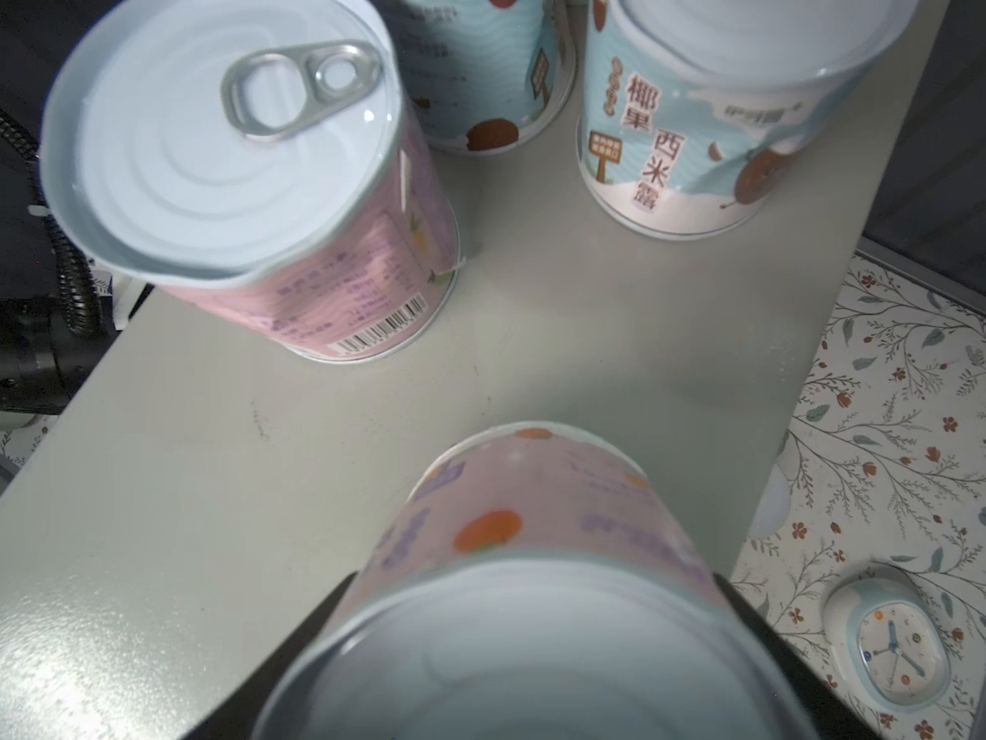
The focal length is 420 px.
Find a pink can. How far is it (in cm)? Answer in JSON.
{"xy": [240, 176], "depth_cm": 8.5}
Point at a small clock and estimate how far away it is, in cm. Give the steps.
Position in the image: (880, 630)
Opposite edges: (834, 664), (935, 628)
Apparent size = √((935 − 834)² + (664 − 628)²) = 107 px
Physical size ≈ 10.3 cm
Distance = focal length × physical size ÷ apparent size = 420 × 10.3 ÷ 107 = 40.4 cm
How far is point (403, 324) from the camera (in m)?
0.129
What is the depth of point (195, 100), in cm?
8.9
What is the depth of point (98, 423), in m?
0.135
